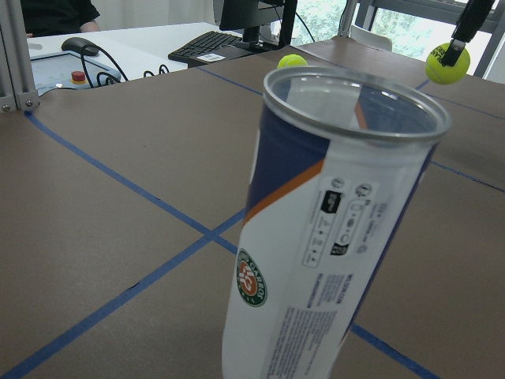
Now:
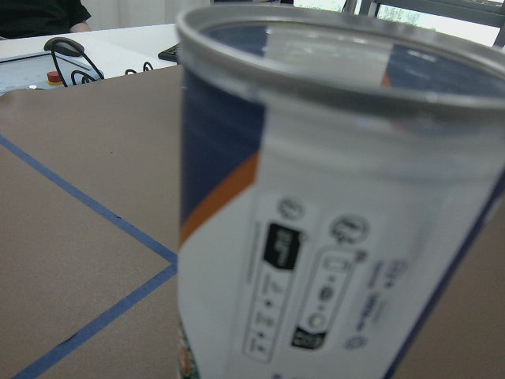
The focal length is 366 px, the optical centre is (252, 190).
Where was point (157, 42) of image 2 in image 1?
[166, 43]
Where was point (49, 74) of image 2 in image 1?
[73, 74]
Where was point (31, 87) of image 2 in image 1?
[57, 85]
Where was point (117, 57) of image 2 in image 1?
[132, 58]
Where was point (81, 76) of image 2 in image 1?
[105, 76]
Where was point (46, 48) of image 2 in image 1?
[63, 48]
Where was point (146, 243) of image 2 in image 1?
[183, 219]
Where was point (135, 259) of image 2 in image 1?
[175, 231]
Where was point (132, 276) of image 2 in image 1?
[175, 243]
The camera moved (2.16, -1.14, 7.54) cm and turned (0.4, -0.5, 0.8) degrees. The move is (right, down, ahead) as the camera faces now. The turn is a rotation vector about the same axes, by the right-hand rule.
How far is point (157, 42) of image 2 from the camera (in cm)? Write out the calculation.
Match in image 1: (166, 43)
Lens distortion: small
With the camera's turn undone = (166, 43) rotated by (-0.4, 0.5, -0.8) degrees = (168, 47)
Parallax in x = 168 - 157 = 11 px
Pixels from centre = 168 - 252 = -84 px
Depth = (focal length * move right - pixels from centre * move ahead) / parallax = (366 * 2.16 - (-84) * 7.54) / 11 = (790.56 - (-633.36)) / 11 = 1423.92 / 11 = 129.4 cm
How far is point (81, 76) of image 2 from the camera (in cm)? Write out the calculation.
Match in image 1: (105, 76)
Lens distortion: small
With the camera's turn undone = (105, 76) rotated by (-0.4, 0.5, -0.8) degrees = (107, 81)
Parallax in x = 107 - 81 = 26 px
Pixels from centre = 107 - 252 = -145 px
Depth = (focal length * move right - pixels from centre * move ahead) / parallax = (366 * 2.16 - (-145) * 7.54) / 26 = (790.56 - (-1093.3)) / 26 = 1883.86 / 26 = 72.5 cm
